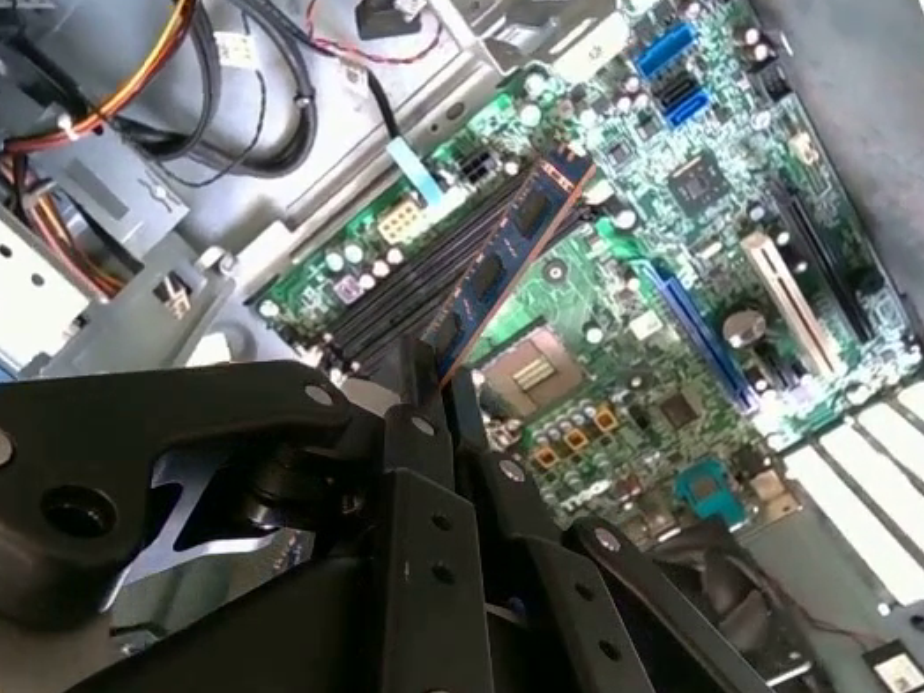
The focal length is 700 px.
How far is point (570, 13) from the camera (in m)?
0.182
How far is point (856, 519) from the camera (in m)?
0.325
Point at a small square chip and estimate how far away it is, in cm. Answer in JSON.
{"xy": [699, 184], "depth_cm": 30.9}
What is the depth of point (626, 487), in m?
0.393
